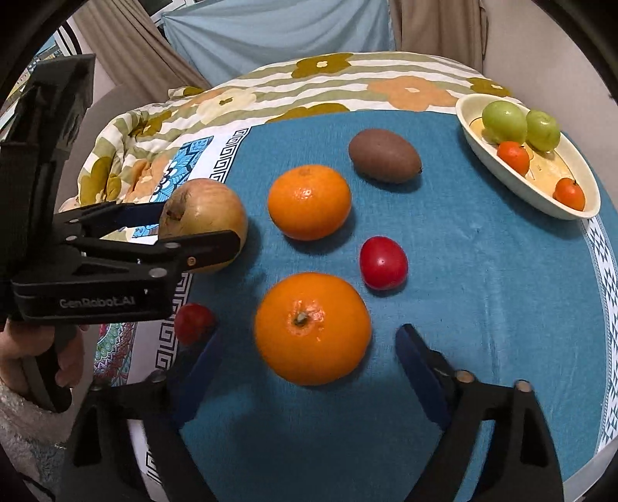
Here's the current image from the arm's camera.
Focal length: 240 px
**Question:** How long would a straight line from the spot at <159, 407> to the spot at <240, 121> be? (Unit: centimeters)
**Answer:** 84 centimetres

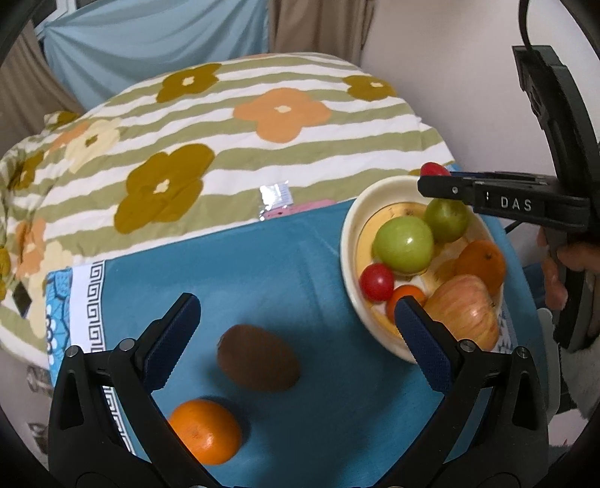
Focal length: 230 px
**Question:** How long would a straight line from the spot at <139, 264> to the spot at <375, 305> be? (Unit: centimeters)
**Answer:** 24 centimetres

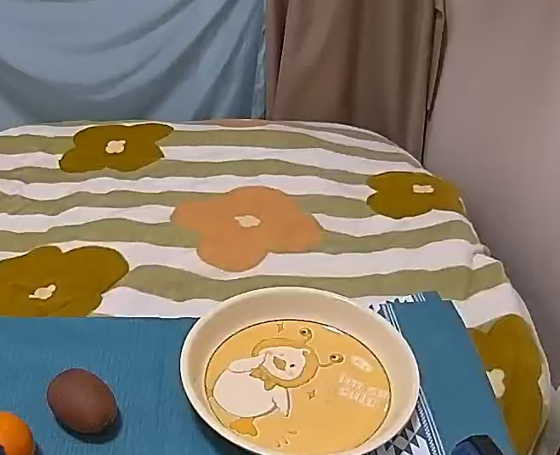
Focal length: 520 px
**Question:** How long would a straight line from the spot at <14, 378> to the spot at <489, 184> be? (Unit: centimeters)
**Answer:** 119 centimetres

